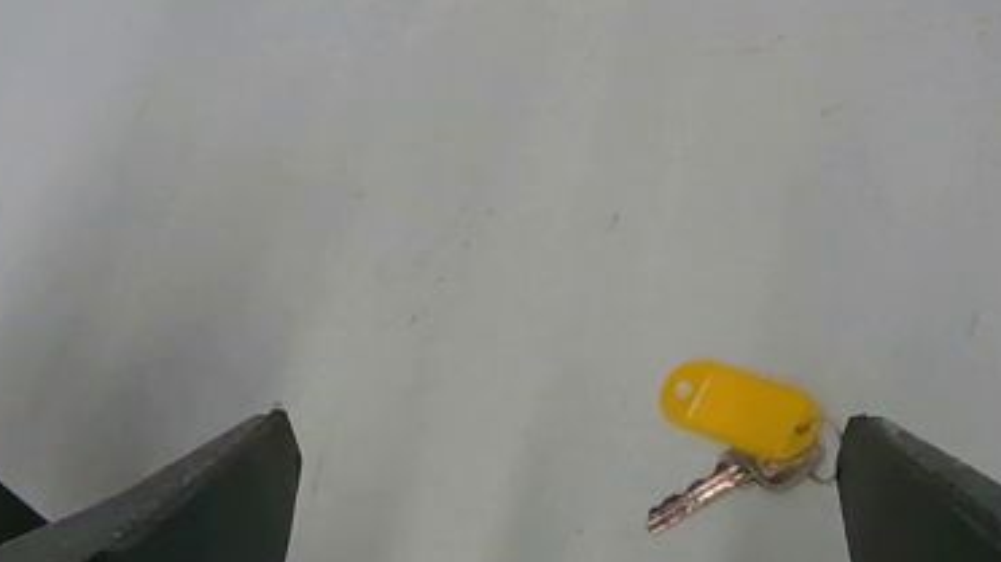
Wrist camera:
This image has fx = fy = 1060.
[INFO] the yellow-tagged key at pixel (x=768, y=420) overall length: 4.7 centimeters.
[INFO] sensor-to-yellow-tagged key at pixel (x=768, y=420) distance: 29.3 centimeters.
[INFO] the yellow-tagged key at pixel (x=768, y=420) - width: 2.1 centimeters.
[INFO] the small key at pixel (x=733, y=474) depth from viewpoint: 29.2 centimeters.
